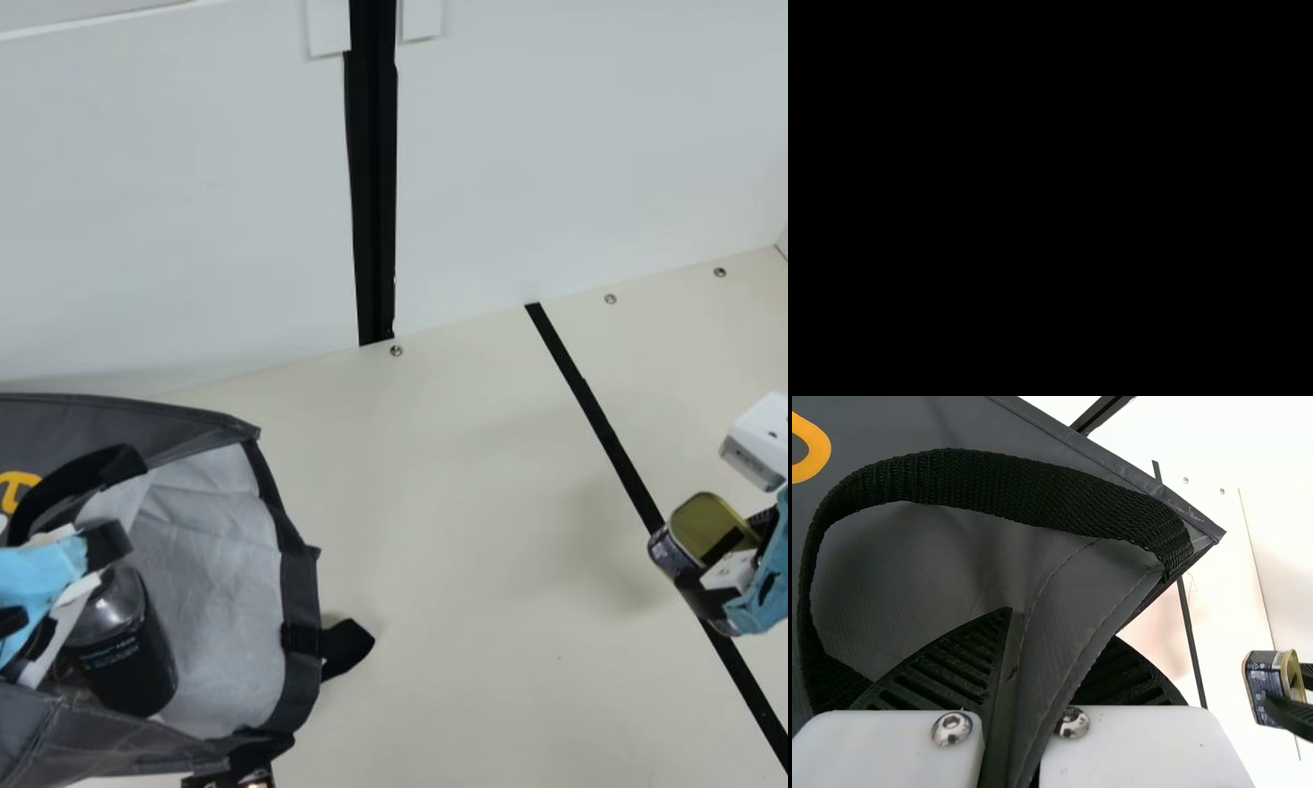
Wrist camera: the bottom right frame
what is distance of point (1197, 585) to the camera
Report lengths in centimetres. 60.1
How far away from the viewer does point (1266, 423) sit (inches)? 20.7
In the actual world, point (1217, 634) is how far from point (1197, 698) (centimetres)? 13.4
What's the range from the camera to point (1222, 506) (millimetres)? 712
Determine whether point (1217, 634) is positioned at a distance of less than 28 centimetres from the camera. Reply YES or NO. NO
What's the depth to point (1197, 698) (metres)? 0.539
